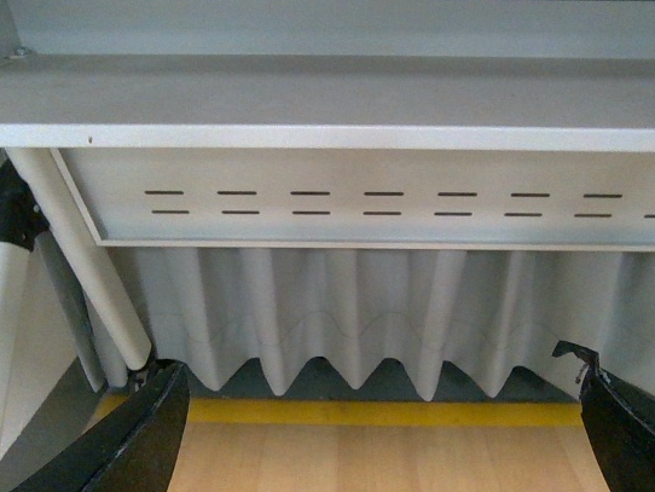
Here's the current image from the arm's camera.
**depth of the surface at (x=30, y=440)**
63.5 cm.

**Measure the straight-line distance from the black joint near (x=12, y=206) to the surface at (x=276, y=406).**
49.3 cm.

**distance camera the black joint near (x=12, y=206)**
54.6 cm.

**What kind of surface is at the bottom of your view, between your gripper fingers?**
A light wood-look floor

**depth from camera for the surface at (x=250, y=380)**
86.2 cm.

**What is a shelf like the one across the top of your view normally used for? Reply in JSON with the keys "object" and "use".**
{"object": "shelf", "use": "holding or storing items"}

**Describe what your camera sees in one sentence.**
A pale grey shelf with a slotted panel beneath it stands in front of a pleated light-coloured curtain, with white tubes on the left, a yellow strip along a wood-look floor, and dark gripper fingers at the lower corners.

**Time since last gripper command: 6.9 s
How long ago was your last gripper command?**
6.9 s

